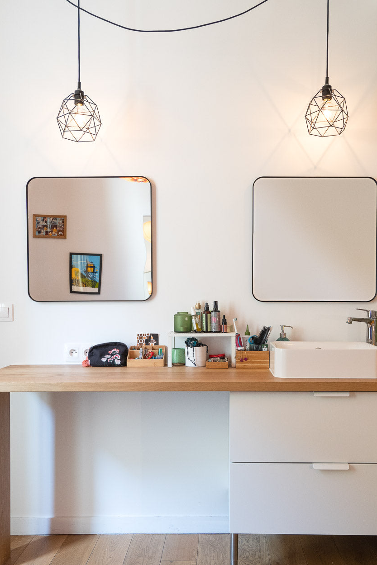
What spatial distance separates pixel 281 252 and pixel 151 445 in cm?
117

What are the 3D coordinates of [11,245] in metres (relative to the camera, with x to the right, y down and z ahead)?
(-0.89, -0.18, 2.50)

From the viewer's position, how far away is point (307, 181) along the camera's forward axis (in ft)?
7.92

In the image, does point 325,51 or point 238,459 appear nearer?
point 238,459

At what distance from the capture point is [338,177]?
7.92 ft

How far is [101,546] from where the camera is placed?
7.55 ft

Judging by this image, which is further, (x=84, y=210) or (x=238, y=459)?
(x=84, y=210)

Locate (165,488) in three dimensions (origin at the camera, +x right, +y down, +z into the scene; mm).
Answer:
(-114, 1042, 2441)

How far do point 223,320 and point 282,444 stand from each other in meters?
0.67

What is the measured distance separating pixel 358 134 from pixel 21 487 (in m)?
2.46

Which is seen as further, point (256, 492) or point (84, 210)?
point (84, 210)

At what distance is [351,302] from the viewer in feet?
7.89

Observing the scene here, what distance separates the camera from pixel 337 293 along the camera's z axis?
7.86ft

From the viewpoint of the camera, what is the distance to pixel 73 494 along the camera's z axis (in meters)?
2.46

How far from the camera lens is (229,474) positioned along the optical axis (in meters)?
2.04

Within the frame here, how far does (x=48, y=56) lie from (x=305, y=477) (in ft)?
7.59

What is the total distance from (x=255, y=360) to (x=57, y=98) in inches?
63.9

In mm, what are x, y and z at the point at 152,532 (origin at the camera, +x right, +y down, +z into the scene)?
(-179, 1259, 2421)

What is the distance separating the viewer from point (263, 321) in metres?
2.44

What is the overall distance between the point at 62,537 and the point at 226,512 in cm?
82

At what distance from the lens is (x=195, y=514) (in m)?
2.43
